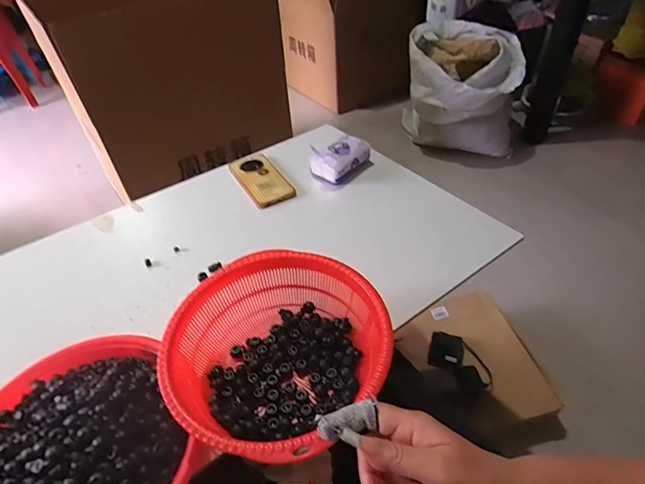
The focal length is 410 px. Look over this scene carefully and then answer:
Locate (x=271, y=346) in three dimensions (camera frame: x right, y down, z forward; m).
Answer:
(-0.062, 0.127, 0.495)

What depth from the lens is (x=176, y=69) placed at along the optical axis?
3.988 feet

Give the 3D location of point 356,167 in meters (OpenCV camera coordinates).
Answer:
(0.065, -0.141, 0.773)

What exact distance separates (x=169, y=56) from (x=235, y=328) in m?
1.003

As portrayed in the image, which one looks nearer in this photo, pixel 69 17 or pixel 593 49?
pixel 69 17

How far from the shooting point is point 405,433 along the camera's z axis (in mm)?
305

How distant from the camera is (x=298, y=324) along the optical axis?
515 mm

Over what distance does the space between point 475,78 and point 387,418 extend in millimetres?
1428

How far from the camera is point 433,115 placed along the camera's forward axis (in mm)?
1589

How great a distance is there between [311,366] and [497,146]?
4.902 ft

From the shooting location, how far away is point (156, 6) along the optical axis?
1.140 m

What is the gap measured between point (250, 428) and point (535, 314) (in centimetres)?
116.3

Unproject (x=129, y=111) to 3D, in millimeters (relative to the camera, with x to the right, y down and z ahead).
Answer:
(-545, -369, 1158)

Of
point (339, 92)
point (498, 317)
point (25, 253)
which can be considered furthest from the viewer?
point (339, 92)

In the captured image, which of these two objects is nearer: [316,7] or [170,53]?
[170,53]

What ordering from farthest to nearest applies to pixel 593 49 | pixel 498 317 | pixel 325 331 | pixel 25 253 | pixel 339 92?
pixel 339 92 → pixel 593 49 → pixel 498 317 → pixel 25 253 → pixel 325 331

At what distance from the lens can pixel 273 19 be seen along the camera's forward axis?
121.3 centimetres

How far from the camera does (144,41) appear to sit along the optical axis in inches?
45.78

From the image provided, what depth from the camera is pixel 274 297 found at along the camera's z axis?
1.755ft

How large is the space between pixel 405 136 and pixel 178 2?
1.096 meters

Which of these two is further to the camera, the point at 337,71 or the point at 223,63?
the point at 337,71

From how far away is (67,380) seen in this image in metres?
0.477

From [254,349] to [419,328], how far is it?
24.38 inches
